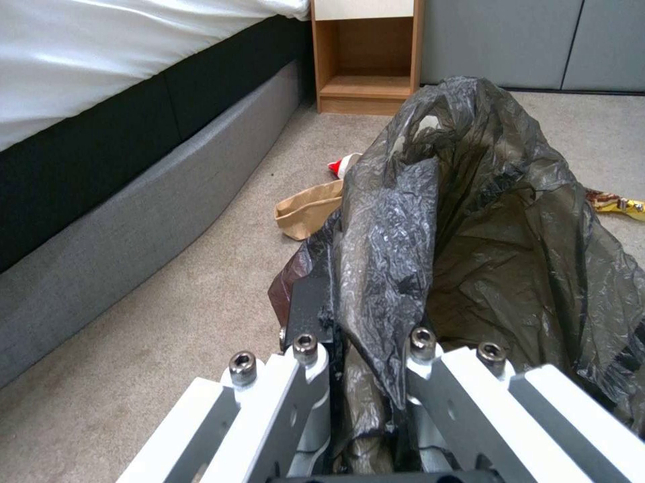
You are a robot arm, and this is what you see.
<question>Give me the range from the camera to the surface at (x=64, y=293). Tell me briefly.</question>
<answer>Looks like 606mm.</answer>
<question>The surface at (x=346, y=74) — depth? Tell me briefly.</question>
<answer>1364mm from the camera.</answer>
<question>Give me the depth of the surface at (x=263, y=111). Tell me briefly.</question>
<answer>Maybe 1015mm.</answer>
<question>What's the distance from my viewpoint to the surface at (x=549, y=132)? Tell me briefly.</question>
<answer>The surface at (x=549, y=132) sits about 1042mm away.</answer>
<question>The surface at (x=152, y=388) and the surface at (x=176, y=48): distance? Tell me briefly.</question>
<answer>That's roughly 537mm.</answer>
